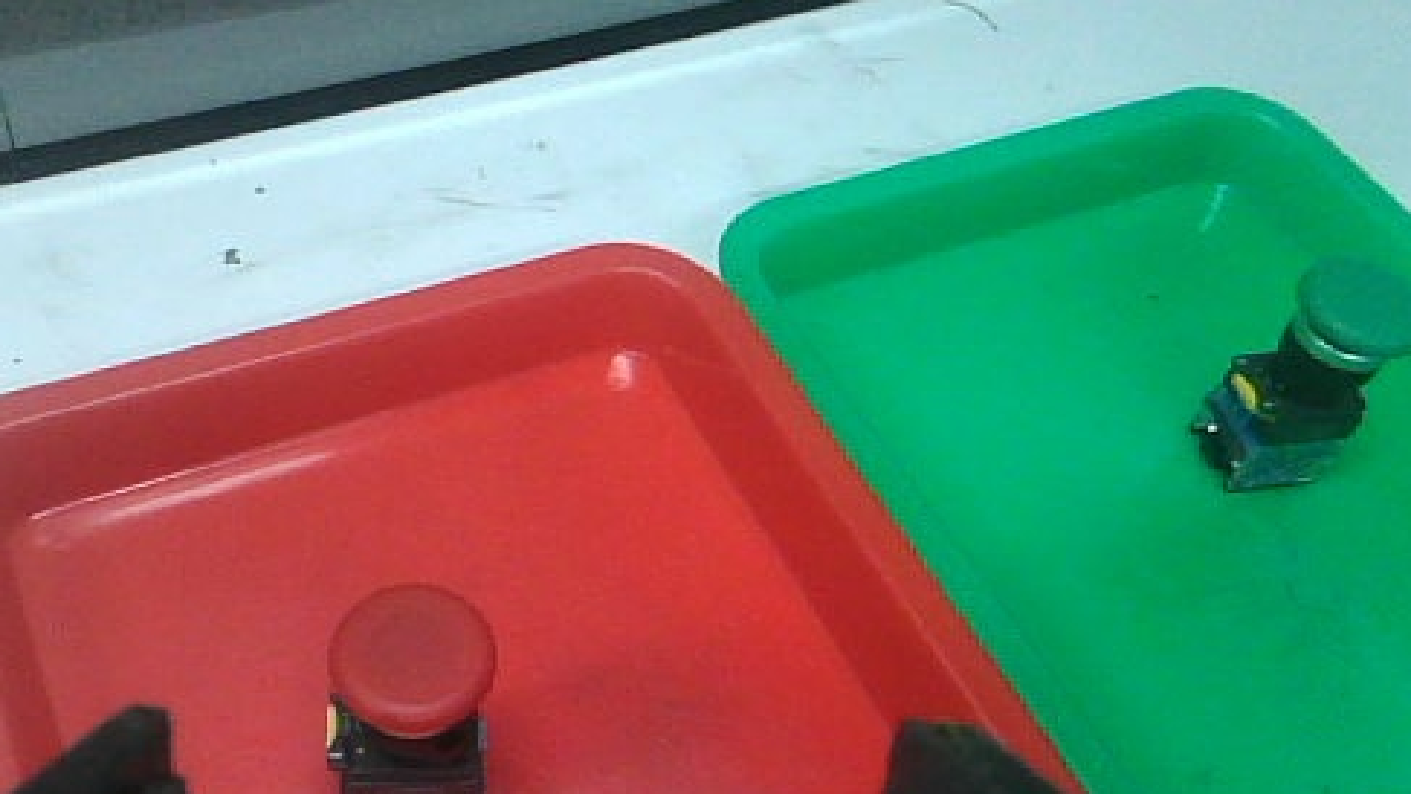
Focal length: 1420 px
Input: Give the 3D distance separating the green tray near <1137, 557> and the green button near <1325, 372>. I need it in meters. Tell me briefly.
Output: ~0.078 m
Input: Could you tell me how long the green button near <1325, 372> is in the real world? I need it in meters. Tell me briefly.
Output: I make the green button near <1325, 372> about 0.081 m.
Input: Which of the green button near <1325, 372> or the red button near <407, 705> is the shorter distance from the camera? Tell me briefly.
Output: It looks like the red button is nearer.
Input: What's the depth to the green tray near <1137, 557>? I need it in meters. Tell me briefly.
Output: It's roughly 0.456 m from the lens.
